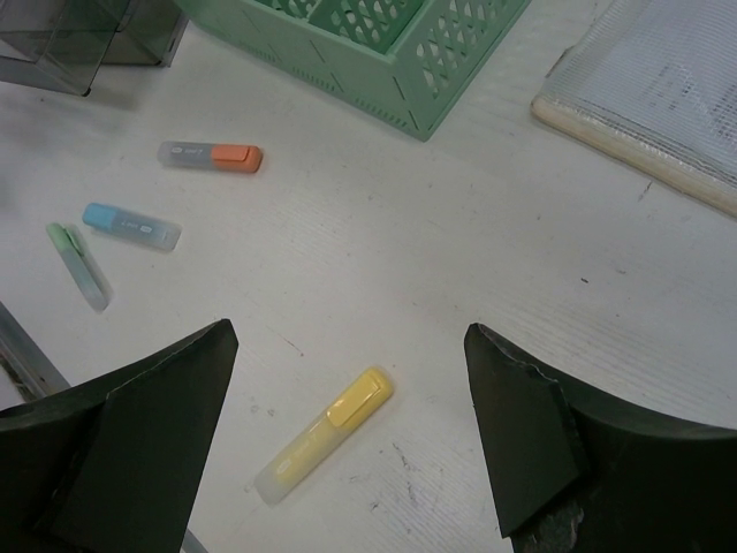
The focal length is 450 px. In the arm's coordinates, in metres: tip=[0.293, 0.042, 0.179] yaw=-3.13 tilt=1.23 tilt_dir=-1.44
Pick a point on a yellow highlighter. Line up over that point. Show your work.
Yellow highlighter: pixel (372, 388)
Where the gripper would land: (443, 384)
Gap right in the image: about -0.045 m
Gap up in the image: about -0.002 m
Image right, in the arm's axes = (cos(yaw), sin(yaw)) = (cos(-3.13), sin(-3.13)) = (-1.000, -0.012)
Image up, in the arm's axes = (-sin(yaw), cos(yaw)) = (0.012, -1.000)
Move = gap right * image right + gap up * image up = -0.045 * (-1.000, -0.012) + (-0.002) * (0.012, -1.000) = (0.045, 0.003) m
Goal = tip + move = (0.293, 0.042) + (0.045, 0.003) = (0.338, 0.045) m
Length of the move = sqrt(0.045^2 + 0.003^2) = 0.045 m
Lined up already (within 0.02 m)? 0.045 >= 0.02, so no
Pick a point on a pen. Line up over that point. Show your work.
Pen: pixel (67, 247)
Where the gripper would land: (443, 384)
Gap right in the image: about -0.364 m
Gap up in the image: about 0.142 m
Image right, in the arm's axes = (cos(yaw), sin(yaw)) = (cos(-3.13), sin(-3.13)) = (-1.000, -0.012)
Image up, in the arm's axes = (-sin(yaw), cos(yaw)) = (0.012, -1.000)
Move = gap right * image right + gap up * image up = -0.364 * (-1.000, -0.012) + 0.142 * (0.012, -1.000) = (0.366, -0.138) m
Goal = tip + move = (0.293, 0.042) + (0.366, -0.138) = (0.659, -0.096) m
Length of the move = sqrt(0.366^2 + (-0.138)^2) = 0.391 m
Lined up already (within 0.02 m)? 0.391 >= 0.02, so no
